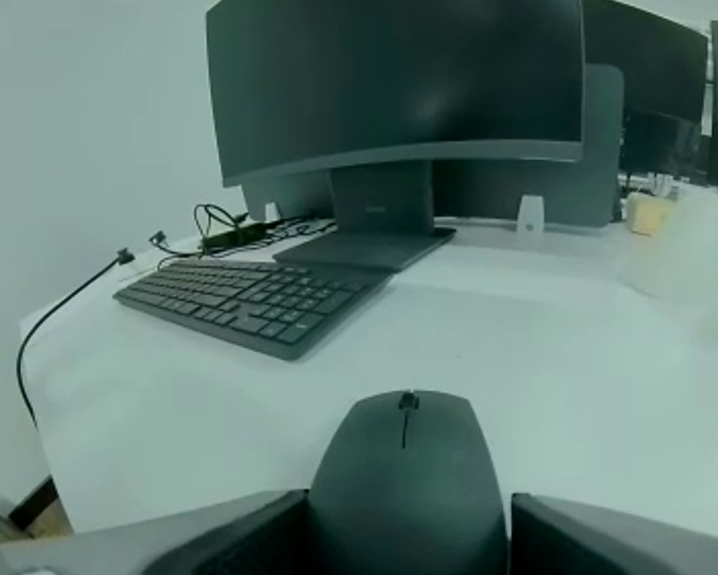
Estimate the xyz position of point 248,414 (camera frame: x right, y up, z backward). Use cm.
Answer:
(-6.5, -7.0, -16.5)

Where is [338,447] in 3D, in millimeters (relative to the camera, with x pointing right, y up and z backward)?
(-9, -58, -104)

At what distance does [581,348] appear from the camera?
0.171 m

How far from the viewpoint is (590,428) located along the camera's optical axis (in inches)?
4.48

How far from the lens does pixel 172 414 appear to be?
173 mm

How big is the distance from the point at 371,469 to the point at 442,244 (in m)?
0.368

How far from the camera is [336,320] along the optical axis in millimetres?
229

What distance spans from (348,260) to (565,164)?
1.144 feet

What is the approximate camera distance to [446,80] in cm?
28.5

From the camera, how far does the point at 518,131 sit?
262 millimetres

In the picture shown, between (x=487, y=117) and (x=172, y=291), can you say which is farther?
(x=172, y=291)

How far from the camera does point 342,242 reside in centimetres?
46.1

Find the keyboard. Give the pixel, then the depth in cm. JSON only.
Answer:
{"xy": [244, 303], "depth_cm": 27.8}

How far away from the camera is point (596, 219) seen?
394 millimetres

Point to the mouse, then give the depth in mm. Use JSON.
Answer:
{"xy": [408, 508], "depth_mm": 78}

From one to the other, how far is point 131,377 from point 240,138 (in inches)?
16.04

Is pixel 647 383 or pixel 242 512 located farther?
pixel 647 383

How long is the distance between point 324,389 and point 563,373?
0.144m

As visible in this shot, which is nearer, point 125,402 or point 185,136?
point 125,402
